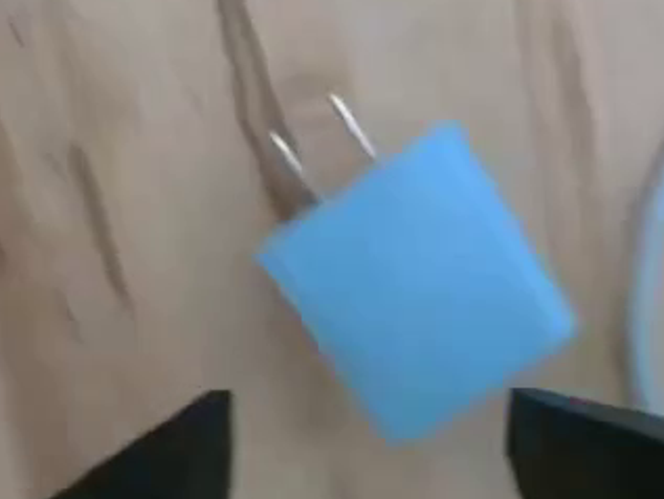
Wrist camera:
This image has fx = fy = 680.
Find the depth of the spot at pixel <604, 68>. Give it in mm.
Its depth is about 142 millimetres.

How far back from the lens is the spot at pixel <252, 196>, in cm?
Maybe 14.1 centimetres.

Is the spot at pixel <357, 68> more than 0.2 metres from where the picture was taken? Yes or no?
no

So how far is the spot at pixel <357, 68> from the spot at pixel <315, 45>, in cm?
It's about 1.0 centimetres.

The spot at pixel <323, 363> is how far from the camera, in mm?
141 millimetres.

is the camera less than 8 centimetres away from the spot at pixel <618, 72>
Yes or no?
no

